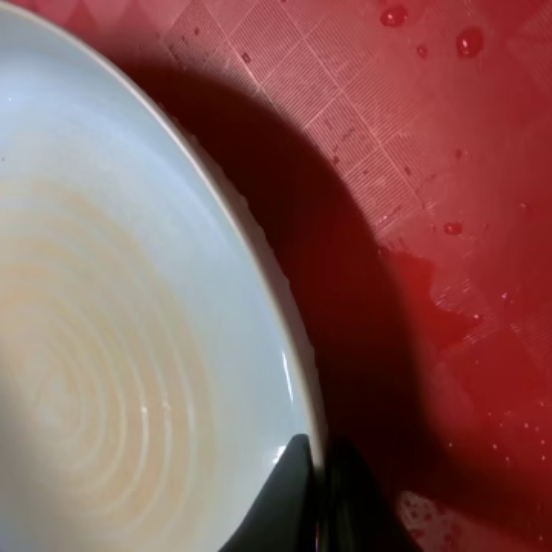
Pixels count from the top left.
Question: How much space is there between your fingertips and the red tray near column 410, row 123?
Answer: 63 millimeters

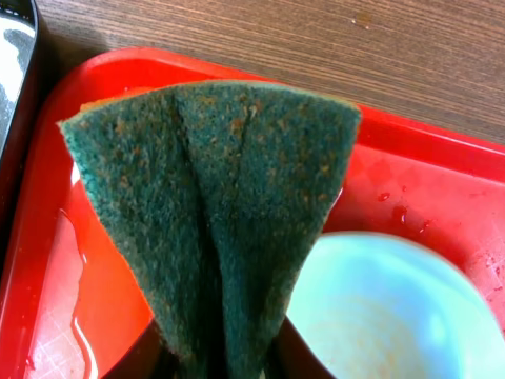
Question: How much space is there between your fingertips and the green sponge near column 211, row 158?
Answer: 45 millimeters

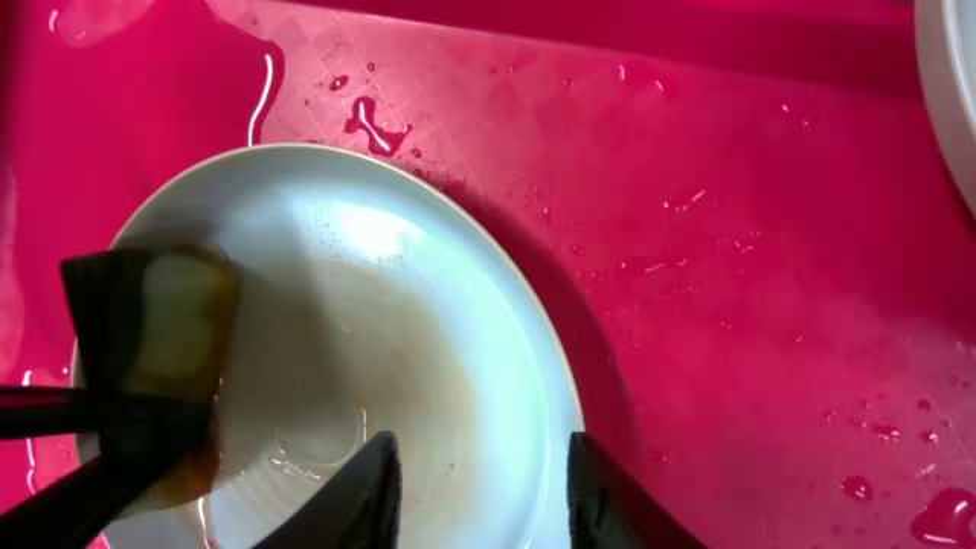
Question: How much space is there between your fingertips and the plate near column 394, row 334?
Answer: 75 millimeters

